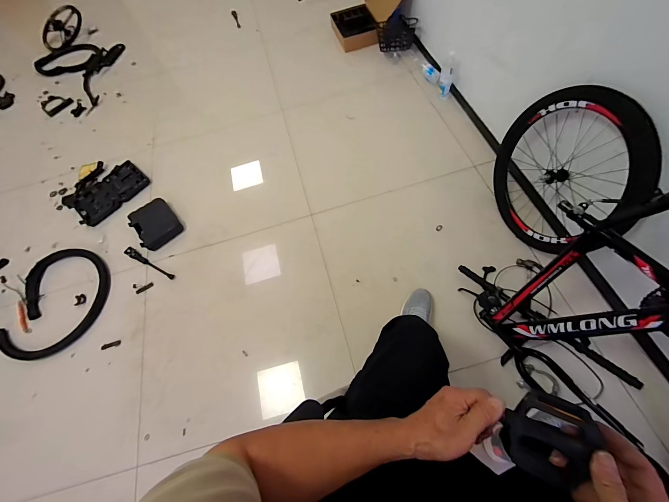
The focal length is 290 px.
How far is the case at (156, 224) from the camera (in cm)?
145.1
